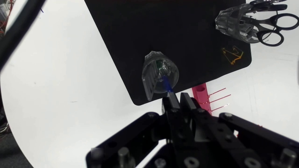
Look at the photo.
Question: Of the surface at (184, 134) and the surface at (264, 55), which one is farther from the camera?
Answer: surface at (264, 55)

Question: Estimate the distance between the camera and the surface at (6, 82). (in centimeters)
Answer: 47.3

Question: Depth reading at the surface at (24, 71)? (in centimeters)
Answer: 46.4

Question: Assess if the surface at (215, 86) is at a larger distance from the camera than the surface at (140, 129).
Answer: yes

